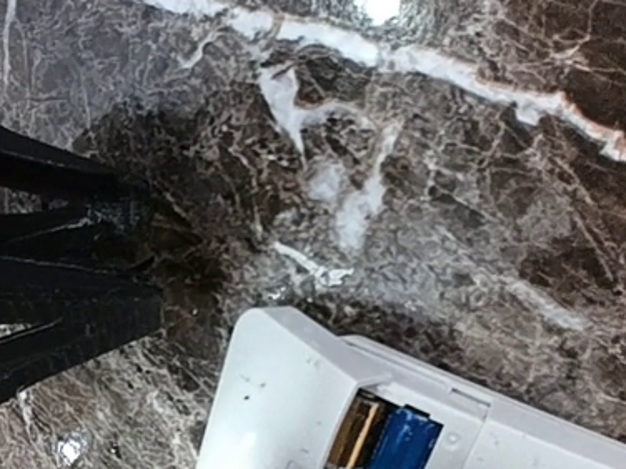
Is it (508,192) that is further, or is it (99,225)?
(99,225)

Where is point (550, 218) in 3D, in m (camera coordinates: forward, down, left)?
(0.099, -0.003, -0.044)

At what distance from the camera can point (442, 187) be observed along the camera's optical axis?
0.351ft

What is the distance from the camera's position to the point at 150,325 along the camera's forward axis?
11.8 cm

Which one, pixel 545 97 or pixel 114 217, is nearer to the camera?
pixel 545 97

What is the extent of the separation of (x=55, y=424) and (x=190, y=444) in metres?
0.054

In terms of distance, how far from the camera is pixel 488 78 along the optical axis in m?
0.102

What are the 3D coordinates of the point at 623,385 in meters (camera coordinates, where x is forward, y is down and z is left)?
(0.094, 0.028, -0.059)

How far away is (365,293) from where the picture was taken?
4.52 inches

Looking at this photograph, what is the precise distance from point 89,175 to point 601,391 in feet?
0.369

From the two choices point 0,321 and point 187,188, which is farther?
point 187,188

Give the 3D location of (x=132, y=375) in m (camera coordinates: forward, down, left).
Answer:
(0.142, 0.037, 0.047)

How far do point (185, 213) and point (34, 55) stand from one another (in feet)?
0.250

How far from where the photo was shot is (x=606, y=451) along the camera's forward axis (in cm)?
8.7

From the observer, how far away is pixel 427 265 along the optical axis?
0.109m

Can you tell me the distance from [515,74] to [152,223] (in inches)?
3.54

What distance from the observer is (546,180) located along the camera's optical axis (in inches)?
3.89

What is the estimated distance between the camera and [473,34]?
0.102 metres

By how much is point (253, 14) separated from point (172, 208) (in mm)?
50

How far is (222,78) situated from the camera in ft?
0.412

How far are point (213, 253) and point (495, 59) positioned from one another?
7.4 cm
